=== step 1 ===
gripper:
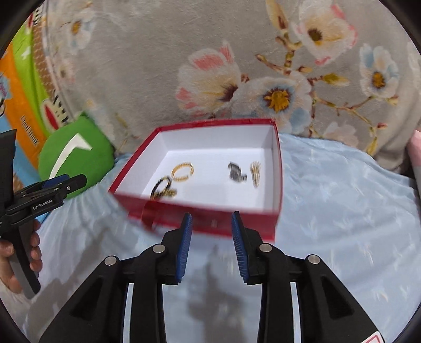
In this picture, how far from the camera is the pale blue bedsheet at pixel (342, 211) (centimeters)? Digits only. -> 25.3
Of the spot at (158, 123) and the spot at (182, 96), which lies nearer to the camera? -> spot at (182, 96)
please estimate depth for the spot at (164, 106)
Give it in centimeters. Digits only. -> 41.7
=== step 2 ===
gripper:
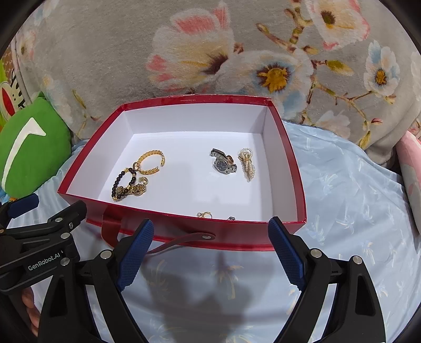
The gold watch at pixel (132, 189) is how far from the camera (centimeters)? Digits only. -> 25.9
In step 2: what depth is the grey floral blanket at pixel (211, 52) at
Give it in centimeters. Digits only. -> 24.0
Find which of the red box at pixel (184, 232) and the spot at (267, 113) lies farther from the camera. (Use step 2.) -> spot at (267, 113)
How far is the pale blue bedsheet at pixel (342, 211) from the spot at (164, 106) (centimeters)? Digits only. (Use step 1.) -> 51.3
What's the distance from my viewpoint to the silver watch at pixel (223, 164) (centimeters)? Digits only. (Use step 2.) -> 28.4
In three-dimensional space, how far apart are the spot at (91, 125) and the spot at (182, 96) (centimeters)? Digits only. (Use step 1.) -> 40.2
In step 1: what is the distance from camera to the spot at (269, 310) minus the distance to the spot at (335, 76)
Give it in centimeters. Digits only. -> -20.3
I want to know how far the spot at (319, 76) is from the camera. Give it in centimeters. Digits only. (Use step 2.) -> 24.2
